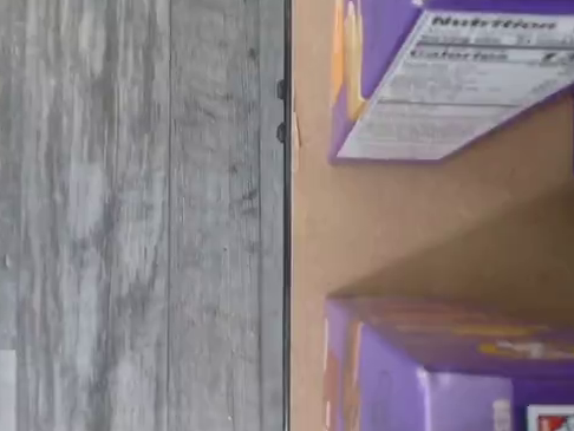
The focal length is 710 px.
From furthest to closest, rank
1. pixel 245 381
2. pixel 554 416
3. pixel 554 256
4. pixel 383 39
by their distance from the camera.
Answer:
pixel 245 381, pixel 554 256, pixel 383 39, pixel 554 416

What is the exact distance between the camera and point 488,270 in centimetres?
30.5

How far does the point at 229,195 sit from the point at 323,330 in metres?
0.102

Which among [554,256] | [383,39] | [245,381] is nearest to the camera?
[383,39]

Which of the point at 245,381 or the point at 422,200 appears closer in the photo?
the point at 422,200

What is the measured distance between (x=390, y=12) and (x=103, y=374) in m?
0.285

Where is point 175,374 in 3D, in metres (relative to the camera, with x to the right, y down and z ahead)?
(-0.057, 0.081, 0.367)

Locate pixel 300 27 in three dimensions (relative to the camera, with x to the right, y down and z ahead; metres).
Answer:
(0.006, -0.082, 0.311)

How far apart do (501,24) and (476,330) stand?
0.231 ft

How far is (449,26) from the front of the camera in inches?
4.62

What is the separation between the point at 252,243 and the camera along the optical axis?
37.1 cm

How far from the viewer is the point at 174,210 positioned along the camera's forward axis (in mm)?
371

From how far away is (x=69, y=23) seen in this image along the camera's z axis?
376 mm

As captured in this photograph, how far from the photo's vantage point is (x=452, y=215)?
1.004 ft

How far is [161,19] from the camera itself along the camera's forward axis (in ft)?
1.236

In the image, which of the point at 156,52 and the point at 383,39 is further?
the point at 156,52

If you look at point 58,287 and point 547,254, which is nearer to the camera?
point 547,254

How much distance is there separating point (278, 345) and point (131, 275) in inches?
3.29

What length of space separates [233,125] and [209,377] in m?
0.131

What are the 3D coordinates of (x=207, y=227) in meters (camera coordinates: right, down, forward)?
(-0.042, 0.006, 0.371)

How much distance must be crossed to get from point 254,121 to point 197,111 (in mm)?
30

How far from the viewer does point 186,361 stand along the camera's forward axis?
1.205ft

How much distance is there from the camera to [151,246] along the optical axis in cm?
37.0
